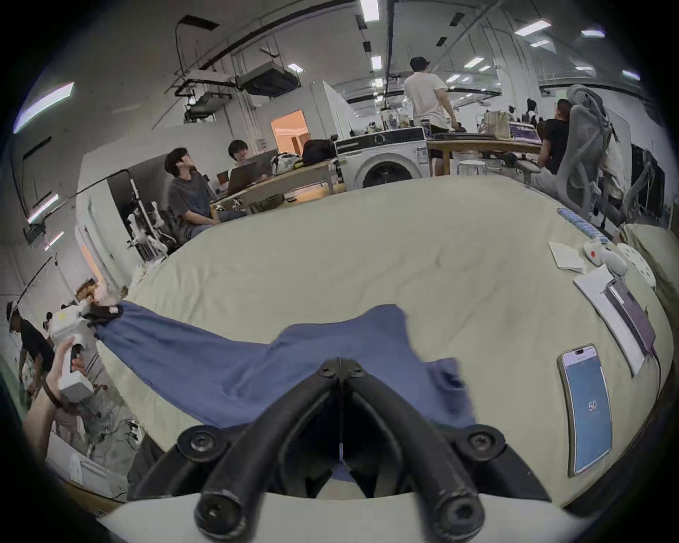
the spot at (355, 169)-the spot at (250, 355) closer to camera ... the spot at (250, 355)
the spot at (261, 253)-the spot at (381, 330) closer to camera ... the spot at (381, 330)
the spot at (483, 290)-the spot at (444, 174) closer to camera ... the spot at (483, 290)
